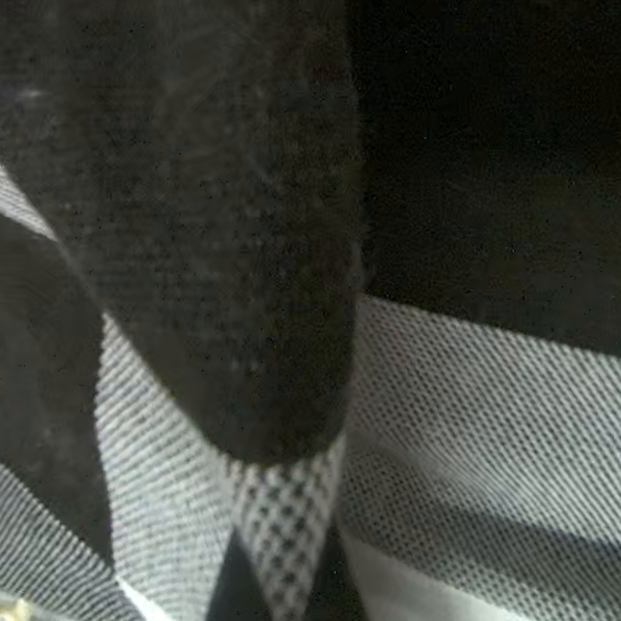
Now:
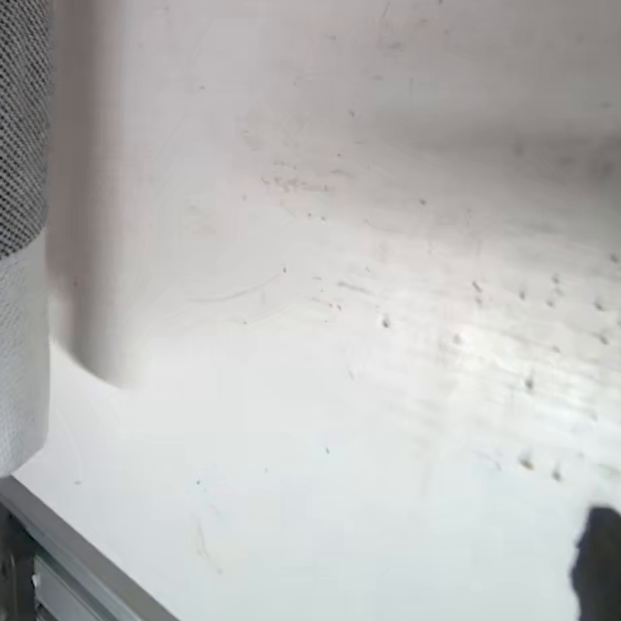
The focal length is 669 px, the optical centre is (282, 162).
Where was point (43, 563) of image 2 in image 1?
out of view
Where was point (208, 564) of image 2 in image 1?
out of view
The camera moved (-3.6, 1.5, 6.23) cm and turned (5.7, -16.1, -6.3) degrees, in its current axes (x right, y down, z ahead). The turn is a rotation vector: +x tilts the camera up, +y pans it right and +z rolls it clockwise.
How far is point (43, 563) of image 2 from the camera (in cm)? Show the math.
Same point in image 1: out of view, so can't triangulate
Depth ≈ 30.8 cm
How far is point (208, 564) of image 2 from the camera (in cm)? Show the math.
Same point in image 1: out of view, so can't triangulate
Depth ≈ 22.7 cm
